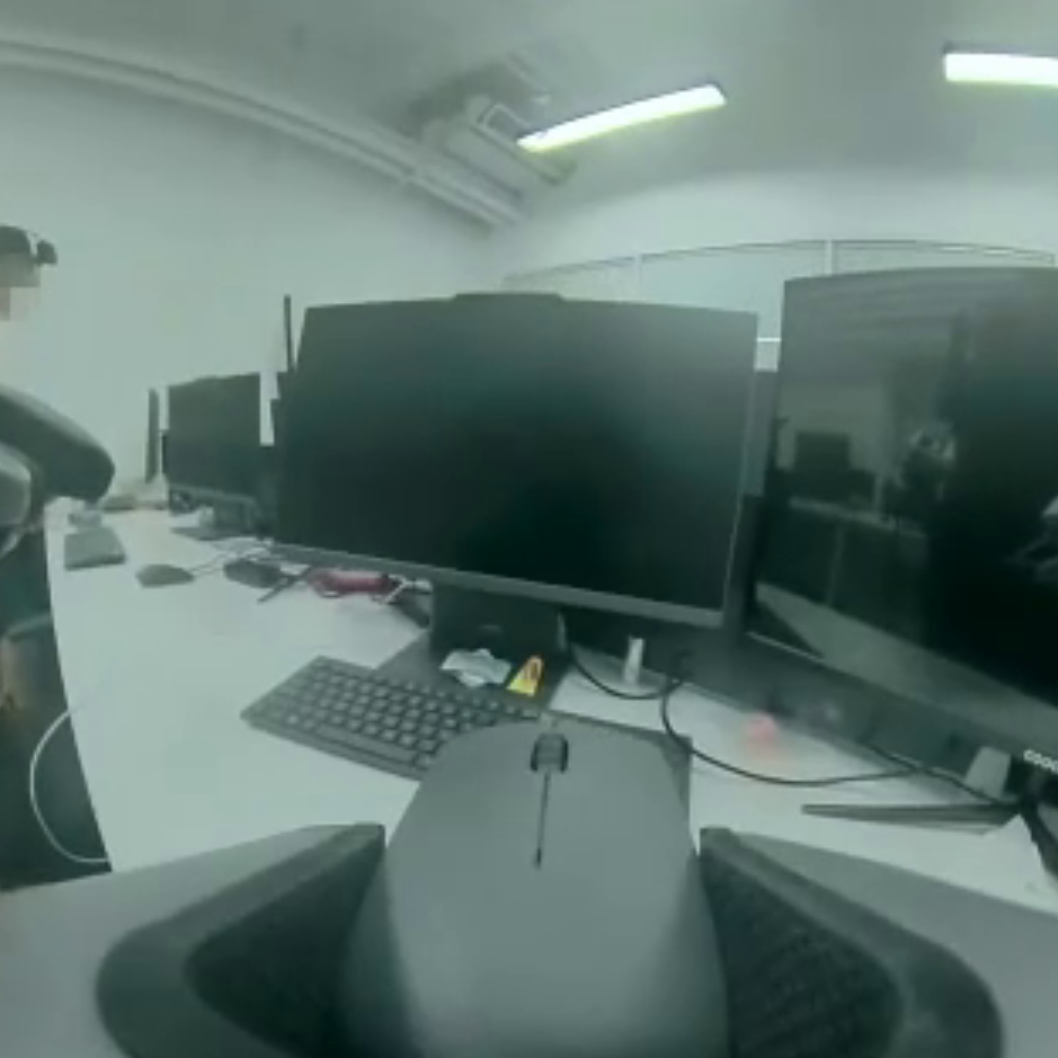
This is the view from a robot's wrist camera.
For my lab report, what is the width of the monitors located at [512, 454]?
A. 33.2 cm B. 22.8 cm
A

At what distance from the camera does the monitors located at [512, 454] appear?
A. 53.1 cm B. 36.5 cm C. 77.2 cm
A

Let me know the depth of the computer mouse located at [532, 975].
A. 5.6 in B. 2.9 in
B

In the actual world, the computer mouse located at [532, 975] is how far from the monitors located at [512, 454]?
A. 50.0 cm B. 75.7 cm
A

